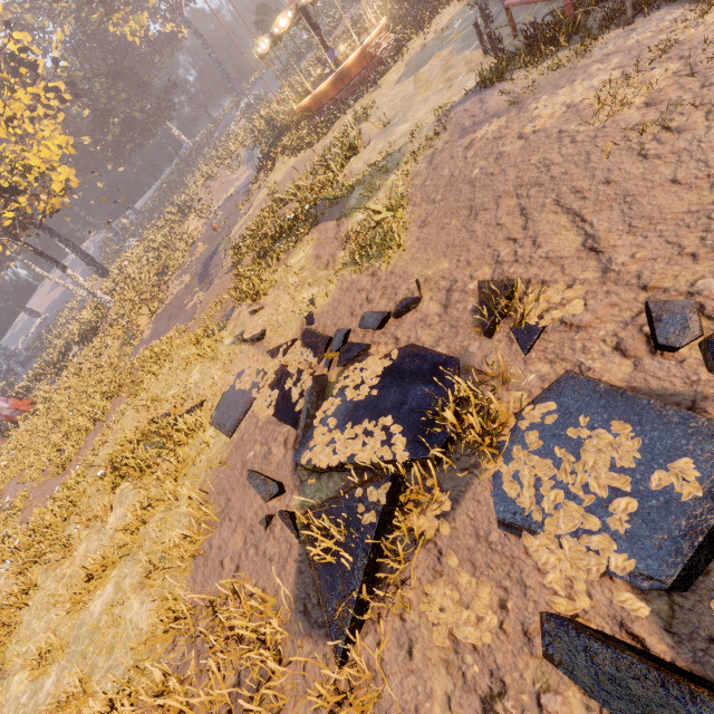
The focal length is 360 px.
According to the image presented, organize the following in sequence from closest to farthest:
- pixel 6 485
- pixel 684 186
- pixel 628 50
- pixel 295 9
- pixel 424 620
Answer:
pixel 424 620 → pixel 684 186 → pixel 628 50 → pixel 6 485 → pixel 295 9

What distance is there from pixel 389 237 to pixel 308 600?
7.05m

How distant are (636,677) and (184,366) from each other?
11.3 metres

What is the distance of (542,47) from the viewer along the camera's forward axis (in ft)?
25.5

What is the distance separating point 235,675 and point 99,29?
81.8 metres

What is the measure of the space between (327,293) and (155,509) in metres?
6.05

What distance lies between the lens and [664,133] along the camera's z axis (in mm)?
4613

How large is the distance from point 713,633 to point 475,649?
1641mm

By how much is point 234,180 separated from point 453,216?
35545 mm

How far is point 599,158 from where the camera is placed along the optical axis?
16.6 ft

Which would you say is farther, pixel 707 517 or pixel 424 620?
pixel 424 620

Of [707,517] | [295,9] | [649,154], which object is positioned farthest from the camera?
[295,9]

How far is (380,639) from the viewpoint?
352cm

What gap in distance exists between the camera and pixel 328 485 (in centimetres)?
509

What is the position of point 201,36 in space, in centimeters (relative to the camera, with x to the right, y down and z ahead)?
(-2248, -4633, 5156)

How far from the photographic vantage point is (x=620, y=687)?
7.82 feet

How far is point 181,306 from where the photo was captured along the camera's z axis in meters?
19.1

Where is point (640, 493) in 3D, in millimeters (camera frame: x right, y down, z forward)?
(2265, 1090, 2848)

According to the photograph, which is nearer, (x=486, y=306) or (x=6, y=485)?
(x=486, y=306)

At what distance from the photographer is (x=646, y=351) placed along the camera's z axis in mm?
3551

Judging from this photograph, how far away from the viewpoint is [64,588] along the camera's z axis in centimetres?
798

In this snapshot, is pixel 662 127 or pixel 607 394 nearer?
pixel 607 394

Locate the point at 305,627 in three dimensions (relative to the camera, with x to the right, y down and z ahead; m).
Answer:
(-0.59, 3.09, 4.07)
